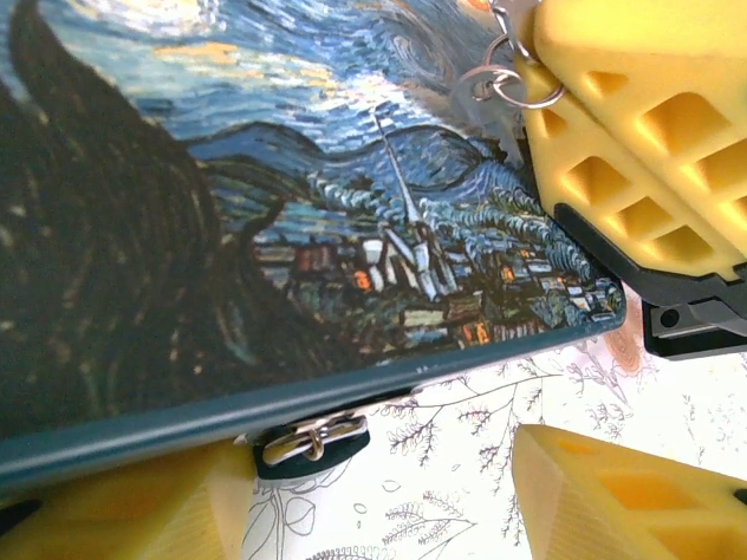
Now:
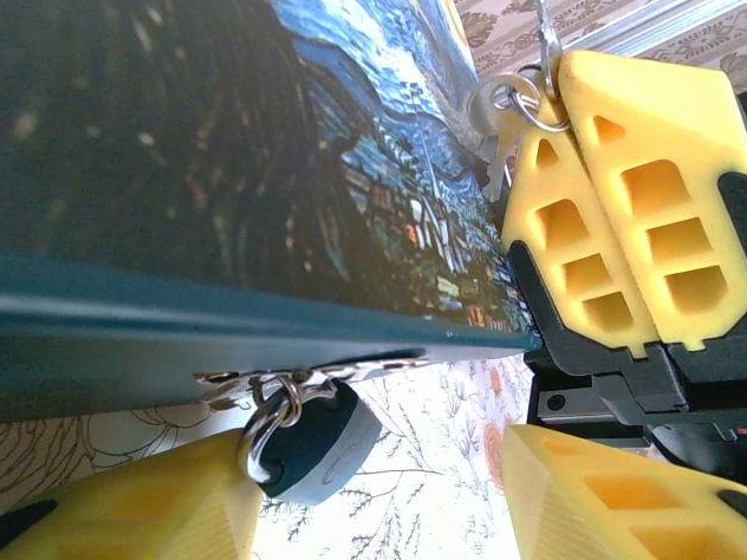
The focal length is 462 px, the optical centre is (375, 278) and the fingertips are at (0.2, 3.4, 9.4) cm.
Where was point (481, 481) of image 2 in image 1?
[606, 369]
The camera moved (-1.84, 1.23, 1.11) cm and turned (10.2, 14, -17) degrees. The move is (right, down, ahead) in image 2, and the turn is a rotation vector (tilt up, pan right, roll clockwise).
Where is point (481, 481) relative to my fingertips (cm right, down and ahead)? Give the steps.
In image 1: (606, 369)
Lens distortion: small
With the camera's turn undone = (606, 369) rotated by (-10.2, -14, 17) degrees = (442, 494)
Disparity in x = 442 − 481 = -39 px
Pixels from centre = 442 − 375 = 67 px
Depth = (focal length × move right − pixels from centre × move ahead) / disparity = (462 × (-1.84) − 67 × 1.11) / (-39) = (-850.08 − 74.37) / (-39) = -924.45 / (-39) = 23.7 cm
Right of the camera = (x − centre x) × depth / focal length = (481 − 375) × 23.7 / 462 = 5.4 cm
Down from the camera = (y − centre y) × depth / focal length = (481 − 278) × 23.7 / 462 = 10.4 cm
Offset = (right, down, depth) − fingertips = (5.4, 10.4, 23.7) − (0.2, 3.4, 9.4) = (5.2, 7.0, 14.3) cm
Between the fingers? no
